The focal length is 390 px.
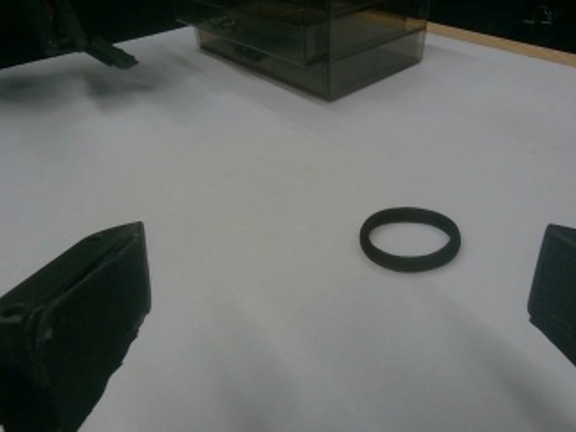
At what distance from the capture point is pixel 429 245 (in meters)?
0.202

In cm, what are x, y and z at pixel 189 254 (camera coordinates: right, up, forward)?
(-5.3, -2.1, 21.3)

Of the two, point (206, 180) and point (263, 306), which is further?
point (206, 180)

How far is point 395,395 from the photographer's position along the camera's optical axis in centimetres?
14.6

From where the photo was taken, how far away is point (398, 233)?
0.212m

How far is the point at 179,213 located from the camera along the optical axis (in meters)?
0.240

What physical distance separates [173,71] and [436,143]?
0.294 meters

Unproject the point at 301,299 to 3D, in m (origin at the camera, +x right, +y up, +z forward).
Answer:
(0.006, -0.039, 0.184)

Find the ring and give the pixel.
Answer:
(409,238)

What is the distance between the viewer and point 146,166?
284 millimetres

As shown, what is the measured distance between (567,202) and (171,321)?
8.85 inches

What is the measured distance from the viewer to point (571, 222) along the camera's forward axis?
8.17 inches

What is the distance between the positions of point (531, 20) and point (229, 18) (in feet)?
5.051

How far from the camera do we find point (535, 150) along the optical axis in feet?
0.856

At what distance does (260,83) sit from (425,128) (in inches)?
6.69

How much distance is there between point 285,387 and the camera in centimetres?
15.2

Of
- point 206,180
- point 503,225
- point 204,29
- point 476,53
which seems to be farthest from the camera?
point 204,29

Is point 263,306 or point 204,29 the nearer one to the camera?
point 263,306
